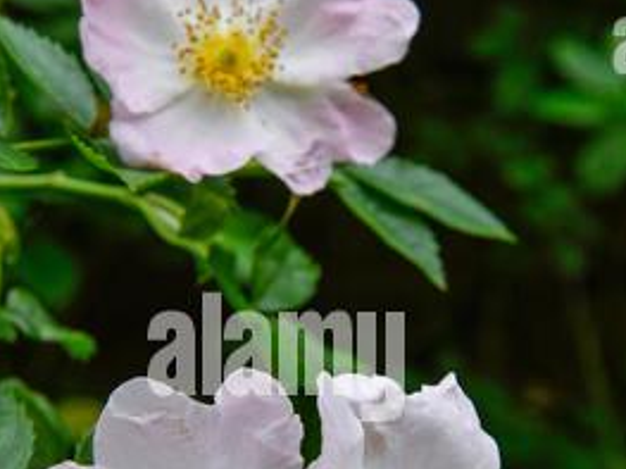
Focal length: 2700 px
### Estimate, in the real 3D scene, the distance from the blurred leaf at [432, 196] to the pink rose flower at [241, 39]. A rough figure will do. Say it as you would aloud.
Four centimetres.

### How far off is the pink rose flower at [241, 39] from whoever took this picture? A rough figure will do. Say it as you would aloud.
Thirty-eight centimetres.

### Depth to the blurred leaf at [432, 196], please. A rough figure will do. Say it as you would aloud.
Thirty-nine centimetres.

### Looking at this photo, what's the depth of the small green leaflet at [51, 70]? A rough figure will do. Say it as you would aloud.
Thirty-six centimetres.

